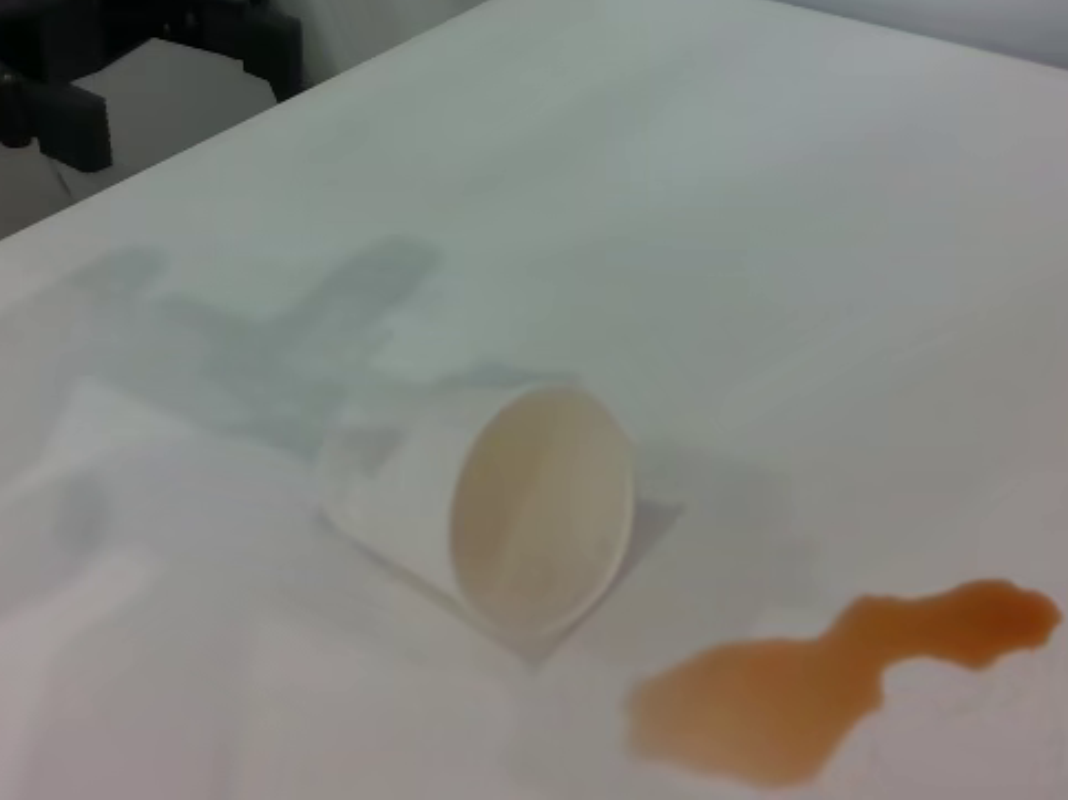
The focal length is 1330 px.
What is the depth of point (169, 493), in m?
0.53
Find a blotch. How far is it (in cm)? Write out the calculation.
Pixel: (843, 679)
Opposite edges: (641, 755), (1060, 613)
Size in pixels = sqrt((1060 - 641)^2 + (755 - 613)^2) = 442 px
Real size ≈ 11.7 cm
Distance from the camera = focal length * real size / size in pixels = 1330 * 11.7 / 442 = 35.2 cm
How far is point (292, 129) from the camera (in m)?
0.82
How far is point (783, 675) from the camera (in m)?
0.37
